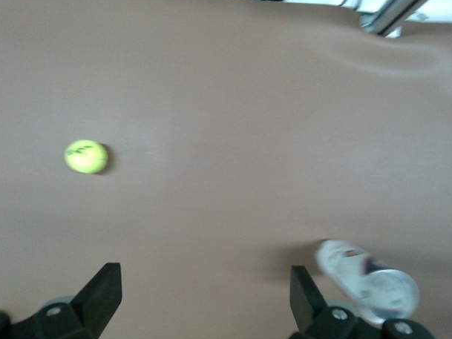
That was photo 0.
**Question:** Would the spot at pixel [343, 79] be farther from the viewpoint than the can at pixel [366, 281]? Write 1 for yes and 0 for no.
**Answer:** 1

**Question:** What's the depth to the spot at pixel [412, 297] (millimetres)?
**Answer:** 375

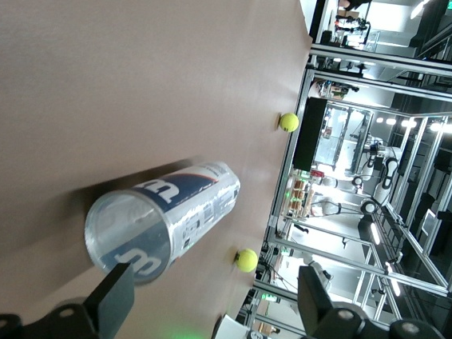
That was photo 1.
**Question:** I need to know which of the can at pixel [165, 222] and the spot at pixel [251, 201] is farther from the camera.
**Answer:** spot at pixel [251, 201]

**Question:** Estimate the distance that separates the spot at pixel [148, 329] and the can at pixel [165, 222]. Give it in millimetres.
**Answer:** 267

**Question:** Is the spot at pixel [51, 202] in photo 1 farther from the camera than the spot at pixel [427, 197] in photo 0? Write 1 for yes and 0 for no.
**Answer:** 0

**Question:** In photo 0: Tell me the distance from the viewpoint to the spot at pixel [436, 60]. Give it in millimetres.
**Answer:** 604

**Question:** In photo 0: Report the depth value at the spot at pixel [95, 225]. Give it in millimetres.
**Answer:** 619

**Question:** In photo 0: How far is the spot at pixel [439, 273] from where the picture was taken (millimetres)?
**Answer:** 598

